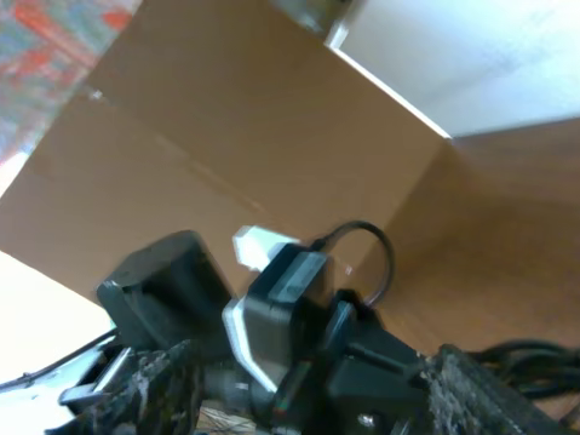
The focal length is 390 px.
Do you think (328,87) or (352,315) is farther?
(328,87)

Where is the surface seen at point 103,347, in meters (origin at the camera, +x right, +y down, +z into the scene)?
(-0.148, 0.103, 0.325)

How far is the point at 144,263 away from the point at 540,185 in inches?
21.17

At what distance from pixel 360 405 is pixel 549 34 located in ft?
1.687

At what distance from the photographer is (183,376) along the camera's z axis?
0.083 metres

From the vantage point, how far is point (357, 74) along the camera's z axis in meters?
0.927

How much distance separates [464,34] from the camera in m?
0.568

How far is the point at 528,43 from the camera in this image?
0.497 meters

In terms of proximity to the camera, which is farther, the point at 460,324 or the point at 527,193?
the point at 527,193

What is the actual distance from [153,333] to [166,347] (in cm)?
1.1

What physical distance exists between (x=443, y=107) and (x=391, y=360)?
2.475ft

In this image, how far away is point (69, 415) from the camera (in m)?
0.278

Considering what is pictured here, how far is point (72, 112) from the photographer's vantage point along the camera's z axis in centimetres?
90.2

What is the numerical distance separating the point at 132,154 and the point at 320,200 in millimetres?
441

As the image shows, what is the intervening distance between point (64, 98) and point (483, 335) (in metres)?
2.552

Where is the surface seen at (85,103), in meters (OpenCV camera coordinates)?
(-0.449, -0.251, 0.903)

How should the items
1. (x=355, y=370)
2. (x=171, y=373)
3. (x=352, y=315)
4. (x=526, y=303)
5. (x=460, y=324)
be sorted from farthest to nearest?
(x=460, y=324) > (x=526, y=303) > (x=352, y=315) > (x=355, y=370) > (x=171, y=373)

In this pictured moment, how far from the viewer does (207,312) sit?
23.6 centimetres

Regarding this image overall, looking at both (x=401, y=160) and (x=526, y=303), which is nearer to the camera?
(x=526, y=303)

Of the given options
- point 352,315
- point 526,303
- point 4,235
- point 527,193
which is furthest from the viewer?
point 4,235

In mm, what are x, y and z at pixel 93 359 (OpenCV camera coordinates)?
(-153, 111, 320)

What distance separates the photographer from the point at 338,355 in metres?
0.205

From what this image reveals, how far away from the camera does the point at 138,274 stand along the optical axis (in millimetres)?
236
